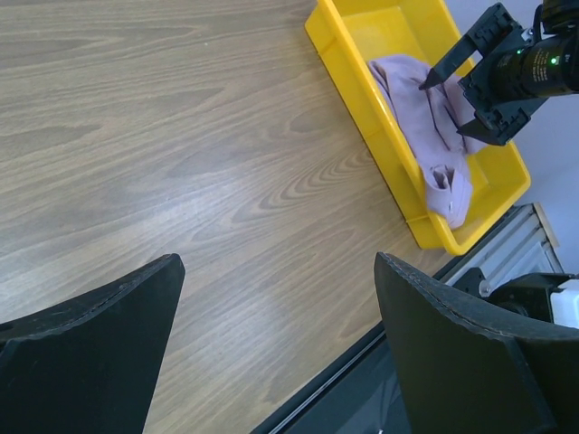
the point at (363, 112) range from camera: 45 cm
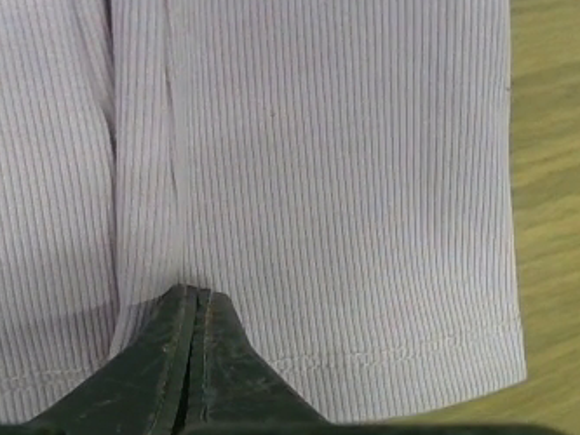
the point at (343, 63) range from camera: 15 cm
